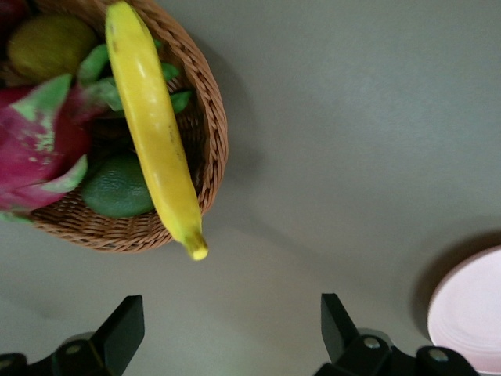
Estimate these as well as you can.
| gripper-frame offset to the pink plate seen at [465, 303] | right by 27.8 centimetres, down by 10.6 centimetres, forward by 19.6 centimetres |
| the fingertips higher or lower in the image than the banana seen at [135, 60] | lower |
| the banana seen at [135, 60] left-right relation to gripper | left |
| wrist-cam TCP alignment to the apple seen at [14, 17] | left by 19.4 centimetres, up by 19.6 centimetres |
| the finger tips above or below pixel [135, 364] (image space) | above |
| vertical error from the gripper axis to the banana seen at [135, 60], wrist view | up by 14.5 centimetres |
